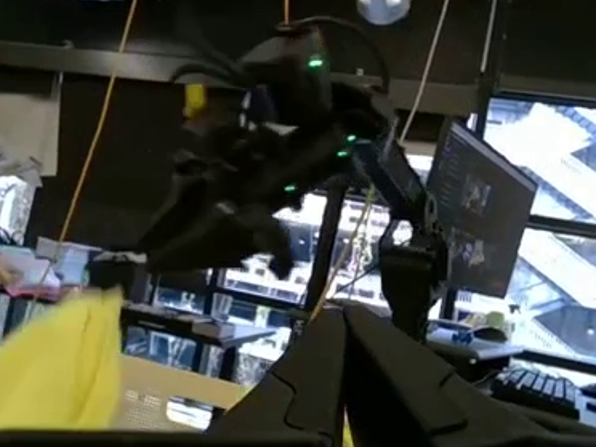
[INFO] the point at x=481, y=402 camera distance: 0.06 m
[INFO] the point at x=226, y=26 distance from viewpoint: 3.65 m
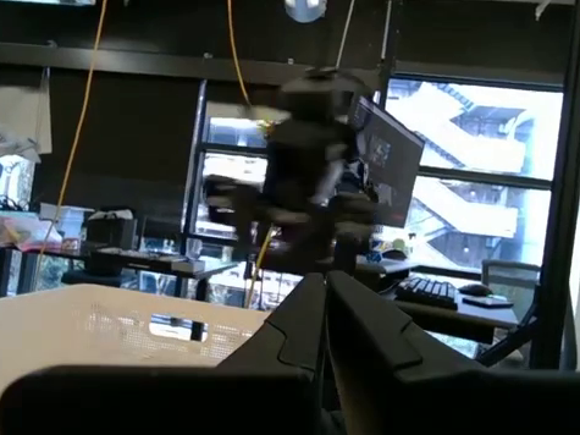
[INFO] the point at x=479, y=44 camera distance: 3.29 m
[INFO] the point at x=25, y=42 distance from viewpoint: 3.49 m
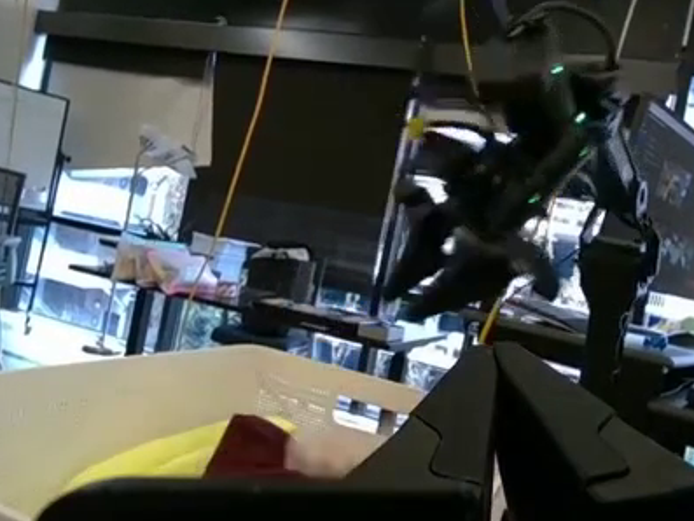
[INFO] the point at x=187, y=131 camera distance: 3.95 m
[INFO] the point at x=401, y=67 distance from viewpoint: 3.50 m
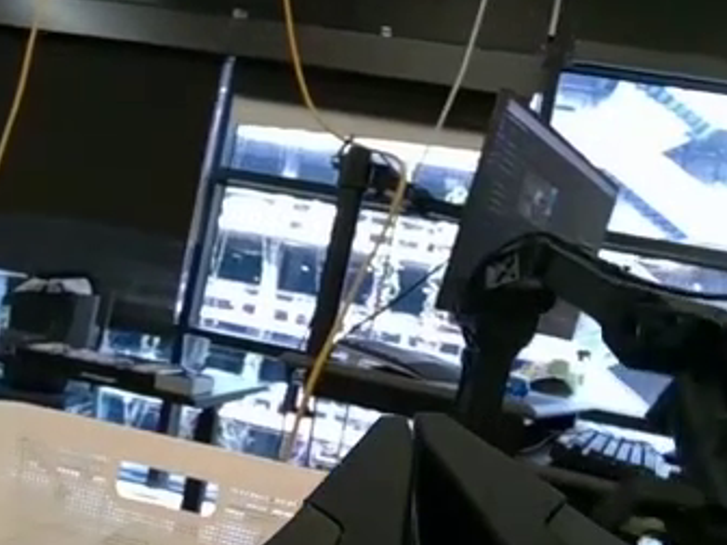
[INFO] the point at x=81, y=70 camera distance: 3.49 m
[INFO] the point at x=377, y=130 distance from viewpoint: 3.41 m
